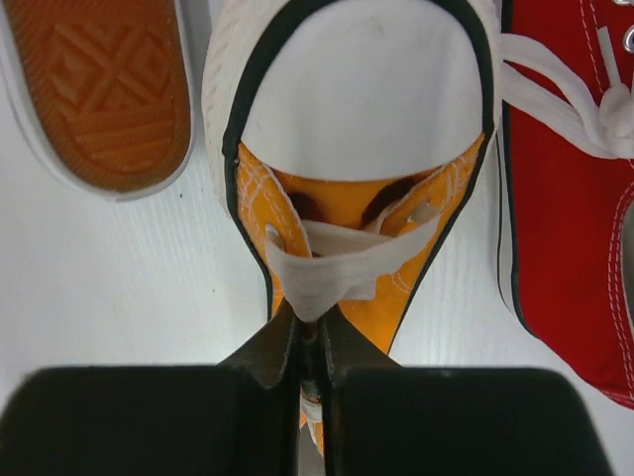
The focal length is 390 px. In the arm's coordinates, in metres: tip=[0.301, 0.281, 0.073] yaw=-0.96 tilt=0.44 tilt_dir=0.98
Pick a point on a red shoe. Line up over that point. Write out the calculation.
Red shoe: at (565, 243)
Where the gripper would land: (332, 223)
Gap right in the image ≈ 0.096 m
Gap up in the image ≈ 0.016 m (measured in the arm's xy plane; from this camera angle, the point appears below the landing spot)
Image right, in the arm's axes = (cos(yaw), sin(yaw)) = (cos(-0.96), sin(-0.96)) = (0.574, -0.819)
Image up, in the arm's axes = (-sin(yaw), cos(yaw)) = (0.819, 0.574)
Move = gap right × image right + gap up × image up = 0.096 × (0.574, -0.819) + 0.016 × (0.819, 0.574) = (0.068, -0.069) m
Goal = tip + move = (0.301, 0.281) + (0.068, -0.069) = (0.369, 0.212) m
Length of the move = √(0.068² + (-0.069)²) = 0.097 m
Lined up before the move (within 0.02 m)? 0.097 ≥ 0.02, so no
